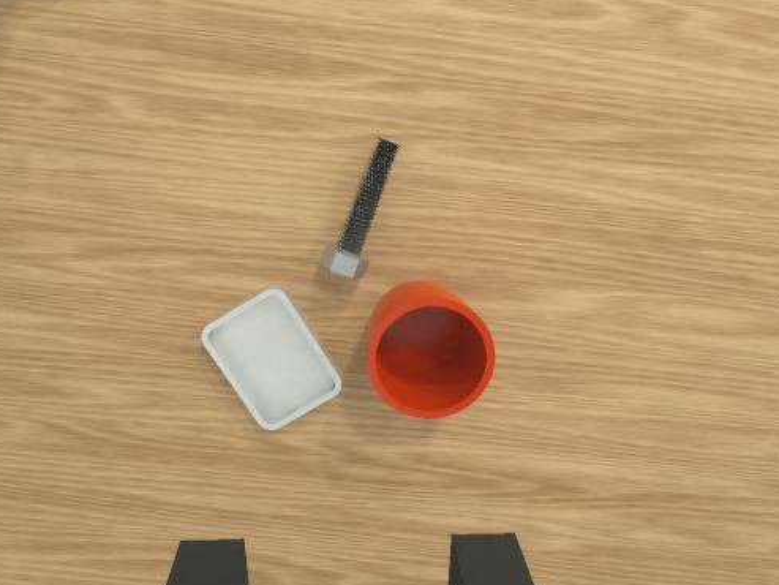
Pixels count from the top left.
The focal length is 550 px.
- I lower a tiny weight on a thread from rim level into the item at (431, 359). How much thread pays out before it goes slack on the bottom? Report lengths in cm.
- 5 cm
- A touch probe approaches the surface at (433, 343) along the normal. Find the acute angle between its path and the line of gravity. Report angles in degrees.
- 0°
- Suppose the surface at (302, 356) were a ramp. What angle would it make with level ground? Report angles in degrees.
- 0°
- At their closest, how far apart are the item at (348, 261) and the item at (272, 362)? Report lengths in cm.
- 3 cm
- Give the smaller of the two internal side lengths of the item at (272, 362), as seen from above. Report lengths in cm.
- 5 cm
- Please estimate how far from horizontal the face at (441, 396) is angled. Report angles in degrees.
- 88°
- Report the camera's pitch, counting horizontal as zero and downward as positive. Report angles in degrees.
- 75°
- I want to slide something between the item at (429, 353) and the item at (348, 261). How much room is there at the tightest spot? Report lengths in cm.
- 2 cm
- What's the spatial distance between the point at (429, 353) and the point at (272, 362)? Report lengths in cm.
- 10 cm
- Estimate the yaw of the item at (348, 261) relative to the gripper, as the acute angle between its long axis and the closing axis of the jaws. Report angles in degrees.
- 69°
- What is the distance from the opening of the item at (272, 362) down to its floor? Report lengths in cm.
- 1 cm
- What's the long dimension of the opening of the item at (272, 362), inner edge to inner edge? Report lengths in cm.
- 7 cm
